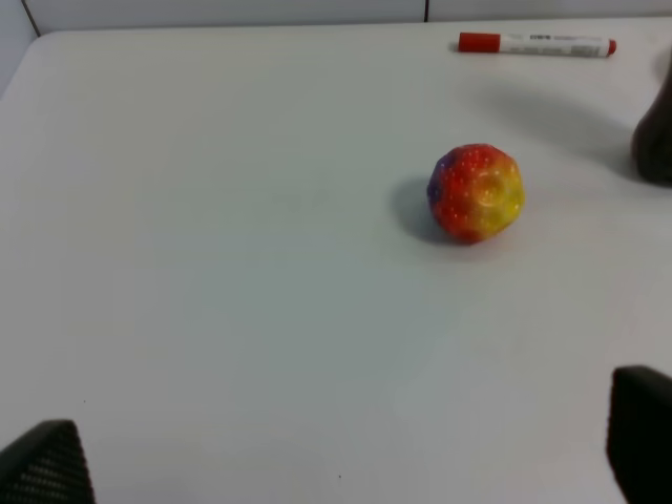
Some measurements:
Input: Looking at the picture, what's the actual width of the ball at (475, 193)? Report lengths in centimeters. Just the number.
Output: 6.3
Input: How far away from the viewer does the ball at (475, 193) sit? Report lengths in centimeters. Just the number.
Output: 42.7
